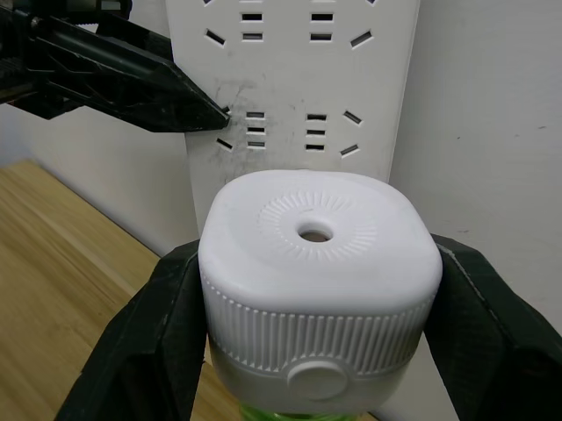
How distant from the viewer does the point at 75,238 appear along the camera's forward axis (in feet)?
1.376

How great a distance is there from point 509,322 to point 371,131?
0.256 feet

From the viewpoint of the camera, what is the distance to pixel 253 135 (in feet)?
0.432

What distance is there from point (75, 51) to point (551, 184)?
0.593 ft

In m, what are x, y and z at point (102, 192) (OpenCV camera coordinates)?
(-0.218, -0.019, 0.416)

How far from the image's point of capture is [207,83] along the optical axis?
125 millimetres

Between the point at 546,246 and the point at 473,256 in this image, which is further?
the point at 546,246

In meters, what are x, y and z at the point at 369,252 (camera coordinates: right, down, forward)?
(0.020, 0.010, 0.077)

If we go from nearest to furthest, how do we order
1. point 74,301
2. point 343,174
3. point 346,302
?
point 346,302, point 343,174, point 74,301

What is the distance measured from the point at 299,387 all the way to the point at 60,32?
0.135m

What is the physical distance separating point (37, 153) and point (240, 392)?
55.5 centimetres

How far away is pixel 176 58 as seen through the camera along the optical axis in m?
0.122

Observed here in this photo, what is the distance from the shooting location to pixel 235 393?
8.2 centimetres

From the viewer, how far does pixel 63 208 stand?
1.495 feet

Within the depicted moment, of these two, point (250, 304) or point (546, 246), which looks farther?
point (546, 246)

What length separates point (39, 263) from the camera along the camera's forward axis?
386 mm

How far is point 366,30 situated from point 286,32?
2.5 centimetres

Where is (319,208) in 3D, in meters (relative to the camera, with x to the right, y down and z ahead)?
(0.010, 0.000, 0.093)

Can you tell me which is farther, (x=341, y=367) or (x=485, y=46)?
(x=485, y=46)

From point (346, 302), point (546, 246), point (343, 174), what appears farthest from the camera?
point (546, 246)

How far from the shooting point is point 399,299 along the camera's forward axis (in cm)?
6.7

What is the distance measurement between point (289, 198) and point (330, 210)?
12 millimetres

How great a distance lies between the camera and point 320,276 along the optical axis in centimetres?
6.9
